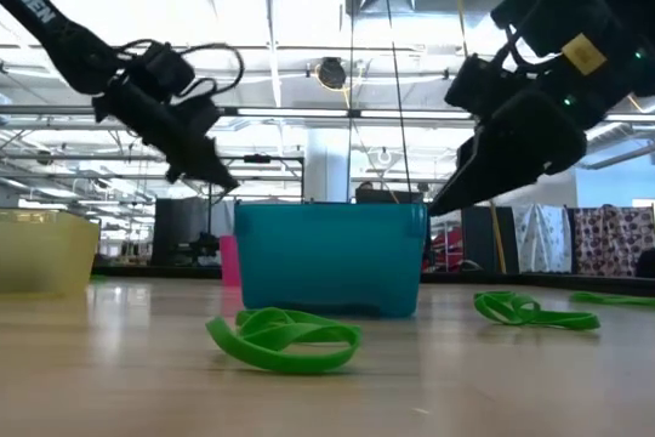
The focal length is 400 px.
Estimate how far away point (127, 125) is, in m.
0.552
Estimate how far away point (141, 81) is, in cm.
56.8
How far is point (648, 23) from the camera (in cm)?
32.6
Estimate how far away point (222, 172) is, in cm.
58.3
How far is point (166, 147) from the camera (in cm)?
55.4
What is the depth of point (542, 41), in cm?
33.0
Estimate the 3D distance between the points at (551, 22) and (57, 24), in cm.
53.5
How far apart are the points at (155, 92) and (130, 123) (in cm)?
6.2
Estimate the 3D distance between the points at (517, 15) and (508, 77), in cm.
5.9
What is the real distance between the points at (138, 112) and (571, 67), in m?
0.483
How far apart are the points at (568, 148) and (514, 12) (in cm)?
14.3
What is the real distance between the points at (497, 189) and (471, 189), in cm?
1.9
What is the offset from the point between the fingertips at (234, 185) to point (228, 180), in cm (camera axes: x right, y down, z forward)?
-0.8, -0.6, -1.0
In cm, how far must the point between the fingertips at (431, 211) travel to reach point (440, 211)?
2.9
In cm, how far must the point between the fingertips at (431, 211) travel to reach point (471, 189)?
4.9
